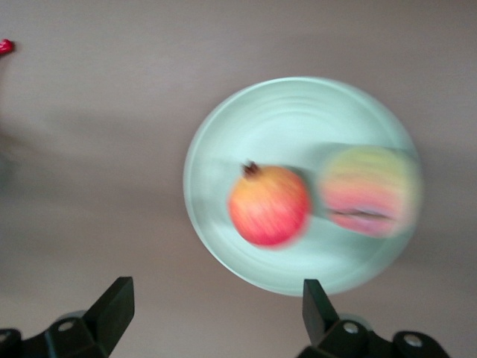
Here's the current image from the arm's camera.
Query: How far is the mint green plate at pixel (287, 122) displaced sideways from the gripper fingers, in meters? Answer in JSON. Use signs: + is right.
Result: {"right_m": 0.059}
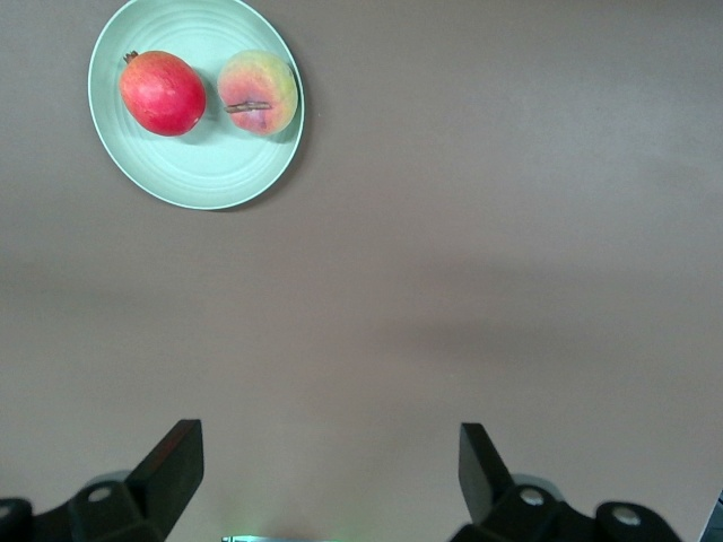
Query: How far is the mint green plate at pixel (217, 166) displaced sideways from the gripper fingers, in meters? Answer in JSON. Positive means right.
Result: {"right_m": -0.153}
